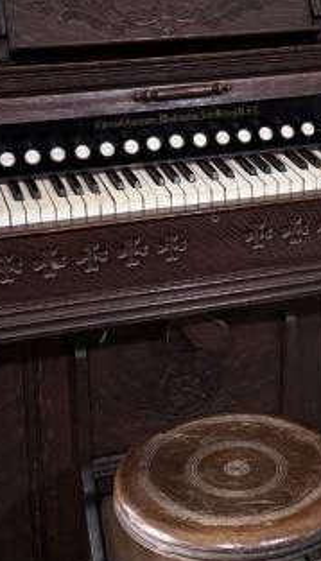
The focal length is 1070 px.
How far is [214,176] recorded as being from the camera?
1.80 meters

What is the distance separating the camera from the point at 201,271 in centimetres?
178

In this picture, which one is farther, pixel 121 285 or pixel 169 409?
pixel 169 409

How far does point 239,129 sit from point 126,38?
0.85ft

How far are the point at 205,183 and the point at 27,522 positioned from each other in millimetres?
804

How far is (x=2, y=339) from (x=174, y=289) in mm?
289

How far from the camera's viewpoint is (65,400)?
2.07 m

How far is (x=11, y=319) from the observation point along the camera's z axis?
5.61 ft

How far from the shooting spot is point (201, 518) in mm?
1546

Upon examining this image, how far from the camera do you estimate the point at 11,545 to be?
7.07ft

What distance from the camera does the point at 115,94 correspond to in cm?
180

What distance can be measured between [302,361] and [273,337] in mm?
90

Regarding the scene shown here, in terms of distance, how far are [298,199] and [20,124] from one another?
1.58 feet

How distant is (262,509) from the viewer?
156 centimetres

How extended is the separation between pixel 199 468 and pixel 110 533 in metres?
0.52

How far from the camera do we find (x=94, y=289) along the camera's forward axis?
68.4 inches

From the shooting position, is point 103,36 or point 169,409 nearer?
point 103,36

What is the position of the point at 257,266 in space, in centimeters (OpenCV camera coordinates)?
(16, -2, 181)

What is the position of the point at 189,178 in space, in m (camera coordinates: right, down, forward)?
(0.05, -0.17, 1.79)

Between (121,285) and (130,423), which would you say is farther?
(130,423)

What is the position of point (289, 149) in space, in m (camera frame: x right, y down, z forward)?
(0.23, -0.24, 1.92)
